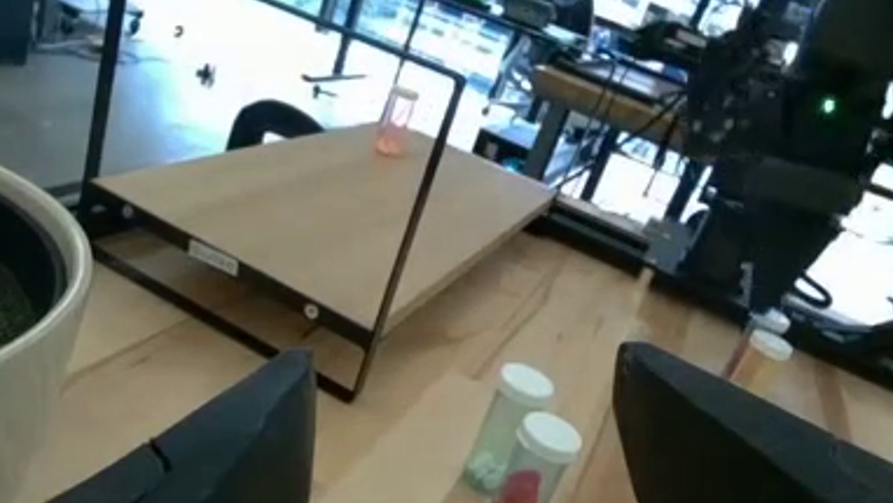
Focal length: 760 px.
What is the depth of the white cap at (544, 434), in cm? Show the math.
Real size: about 2.6 cm
Endpoints: (521, 423), (578, 451)
Apparent size = sqrt((578 - 521)^2 + (451 - 423)^2) = 64 px
Depth = focal length * real size / apparent size = 760 * 2.6 / 64 = 30.9 cm
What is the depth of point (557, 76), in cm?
201.9
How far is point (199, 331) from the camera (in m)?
0.43
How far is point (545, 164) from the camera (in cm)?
218.7
